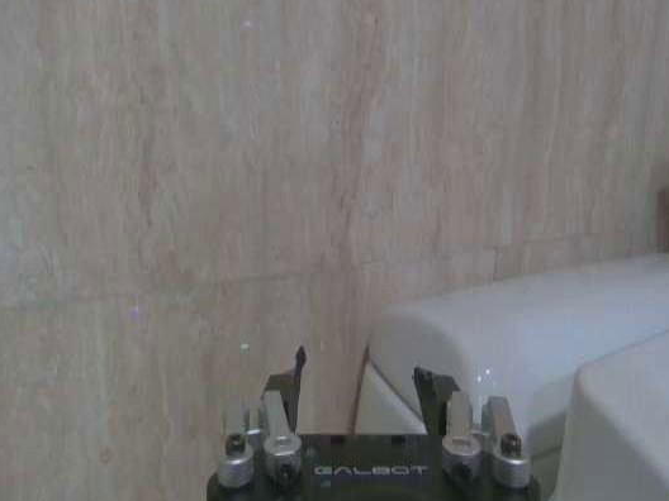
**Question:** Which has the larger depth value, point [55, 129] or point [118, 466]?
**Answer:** point [118, 466]

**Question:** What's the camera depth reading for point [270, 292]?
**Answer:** 14.6 inches

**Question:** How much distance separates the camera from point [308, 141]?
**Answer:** 14.3 inches

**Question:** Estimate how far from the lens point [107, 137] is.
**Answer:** 11.6 inches

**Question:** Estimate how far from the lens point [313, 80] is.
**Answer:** 13.9 inches

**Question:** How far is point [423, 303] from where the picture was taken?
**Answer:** 14.6 inches

